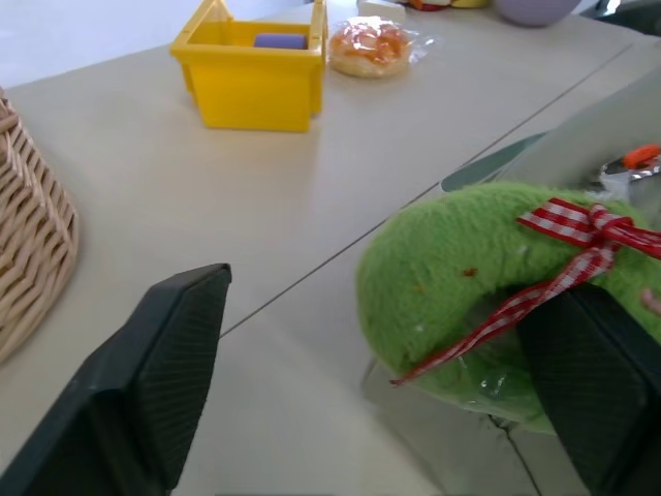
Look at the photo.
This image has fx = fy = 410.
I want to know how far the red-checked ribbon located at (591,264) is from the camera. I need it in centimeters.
I'd say 7.1 cm.

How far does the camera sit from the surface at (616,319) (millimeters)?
68 mm or so.

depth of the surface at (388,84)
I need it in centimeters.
45.2 cm or so.

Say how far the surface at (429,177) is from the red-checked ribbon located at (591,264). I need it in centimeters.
About 27.9 cm, straight-line.

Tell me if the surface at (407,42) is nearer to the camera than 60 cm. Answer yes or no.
Yes.

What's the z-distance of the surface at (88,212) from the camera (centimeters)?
29.5 cm, roughly.

